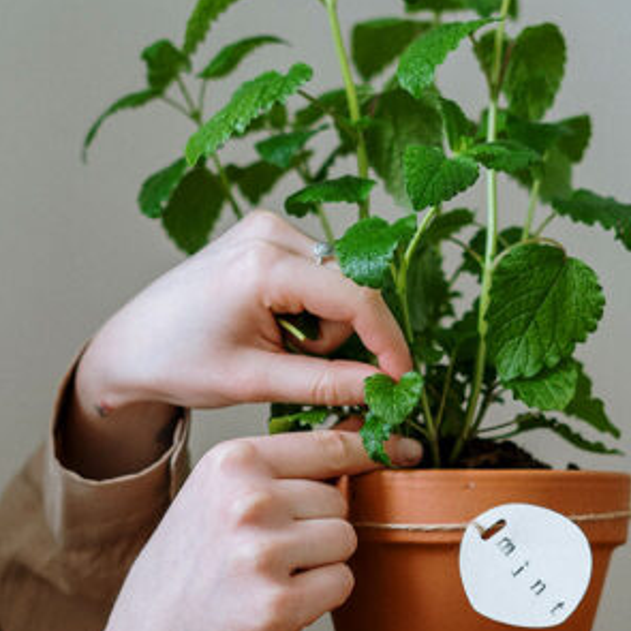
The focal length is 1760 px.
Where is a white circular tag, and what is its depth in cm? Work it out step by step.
Location: (525, 565)
Endpoints: (460, 544), (589, 585)
Size in pixels = sqrt((589 - 460)**2 + (585 - 544)**2) = 135 px
Physical size ~ 6.5 cm
Depth = focal length * physical size / size in pixels = 1760 * 6.5 / 135 = 84.7 cm
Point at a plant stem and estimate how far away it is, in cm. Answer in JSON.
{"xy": [490, 199], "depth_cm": 92.4}
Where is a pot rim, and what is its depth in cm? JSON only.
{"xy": [495, 473], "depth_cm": 85.0}
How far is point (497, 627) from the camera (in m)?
0.860
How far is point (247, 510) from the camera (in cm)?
83.3
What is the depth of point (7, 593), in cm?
116.4
